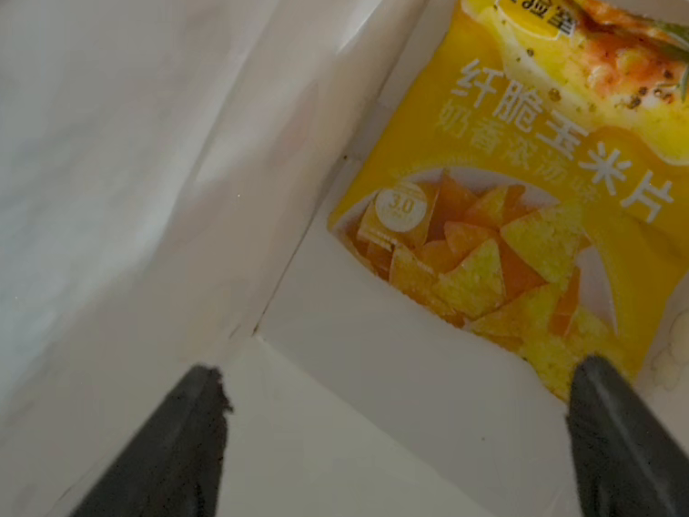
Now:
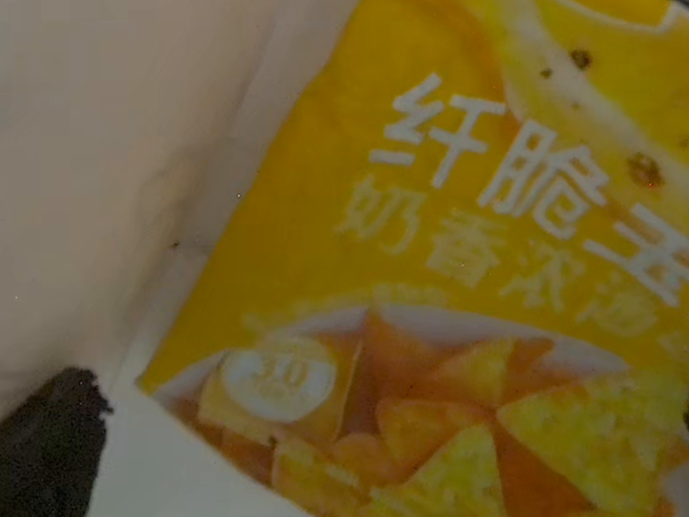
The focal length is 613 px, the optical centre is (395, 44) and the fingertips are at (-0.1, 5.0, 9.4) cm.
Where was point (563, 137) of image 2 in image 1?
[525, 86]
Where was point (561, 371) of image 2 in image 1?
[528, 205]
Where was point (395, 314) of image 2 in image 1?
[455, 172]
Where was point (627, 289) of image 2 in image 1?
[554, 158]
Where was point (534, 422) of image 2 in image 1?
[517, 235]
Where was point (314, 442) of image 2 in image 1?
[412, 248]
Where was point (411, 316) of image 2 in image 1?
[462, 174]
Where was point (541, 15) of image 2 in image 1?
[515, 35]
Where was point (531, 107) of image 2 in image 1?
[513, 73]
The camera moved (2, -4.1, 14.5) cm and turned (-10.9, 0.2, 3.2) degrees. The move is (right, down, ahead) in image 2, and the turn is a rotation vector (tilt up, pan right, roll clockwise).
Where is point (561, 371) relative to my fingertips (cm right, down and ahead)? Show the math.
Match in image 1: (528, 205)
Lens distortion: small
With the camera's turn undone = (528, 205) rotated by (10.9, -0.2, -3.2) degrees = (527, 78)
Disparity in y = 78 - 371 = -293 px
Pixels from centre = 78 - 44 = 34 px
Depth = (focal length * move down - pixels from centre * move ahead) / disparity = (613 * (-4.1) - 34 * 14.5) / (-293) = (-2513.3 - 493) / (-293) = -3006.3 / (-293) = 10.3 cm
Right of the camera: about 2.8 cm
Down from the camera: about 5.2 cm
Offset = (right, down, depth) - fingertips = (2.8, 5.2, 10.3) - (-0.1, 5.0, 9.4) = (2.9, 0.2, 0.9) cm
Between the fingers? maybe
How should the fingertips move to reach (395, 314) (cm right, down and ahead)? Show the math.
Match in image 1: (455, 172)
Lens distortion: small
With the camera's turn undone = (455, 172) rotated by (10.9, -0.2, -3.2) degrees = (455, 50)
Disparity in y = 50 - 314 = -264 px
Pixels from centre = 50 - 44 = 6 px
Depth = (focal length * move down - pixels from centre * move ahead) / disparity = (613 * (-4.1) - 6 * 14.5) / (-264) = (-2513.3 - 87) / (-264) = -2600.3 / (-264) = 9.8 cm
Right of the camera: about 0.0 cm
Down from the camera: about 4.1 cm
Offset = (right, down, depth) - fingertips = (0.0, 4.1, 9.8) - (-0.1, 5.0, 9.4) = (0.1, -0.9, 0.4) cm
Between the fingers? maybe
